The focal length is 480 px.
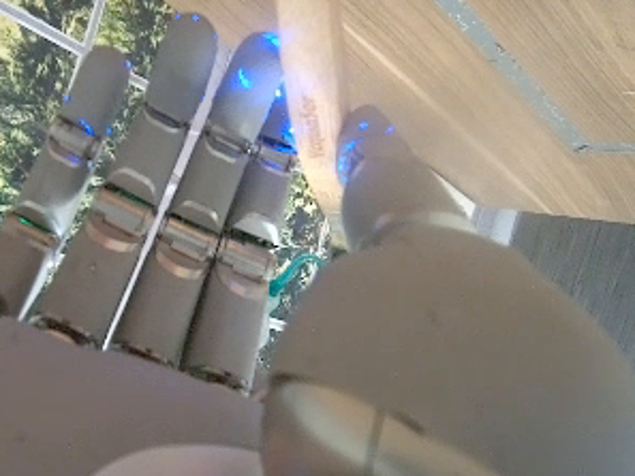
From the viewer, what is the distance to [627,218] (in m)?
0.71

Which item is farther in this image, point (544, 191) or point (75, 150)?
point (544, 191)

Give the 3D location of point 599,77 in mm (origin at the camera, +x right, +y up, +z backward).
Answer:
(207, 115, -449)

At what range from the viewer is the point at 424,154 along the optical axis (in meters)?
0.71

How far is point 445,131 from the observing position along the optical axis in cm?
62.6

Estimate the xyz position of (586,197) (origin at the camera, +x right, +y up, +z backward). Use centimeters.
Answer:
(30.8, 4.5, -69.4)

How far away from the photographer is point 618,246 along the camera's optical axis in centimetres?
185.3

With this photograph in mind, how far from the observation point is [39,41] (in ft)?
1.37

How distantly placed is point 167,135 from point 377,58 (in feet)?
1.38

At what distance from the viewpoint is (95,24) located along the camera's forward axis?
17.88 inches

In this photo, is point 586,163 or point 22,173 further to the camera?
point 586,163

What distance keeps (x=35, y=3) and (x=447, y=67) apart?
0.39m

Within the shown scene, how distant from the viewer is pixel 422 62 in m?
0.49

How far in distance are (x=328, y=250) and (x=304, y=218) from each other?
0.213ft

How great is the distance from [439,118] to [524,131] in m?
0.08

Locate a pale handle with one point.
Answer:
[311,13]

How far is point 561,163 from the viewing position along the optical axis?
0.62 metres

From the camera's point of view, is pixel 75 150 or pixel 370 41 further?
pixel 370 41
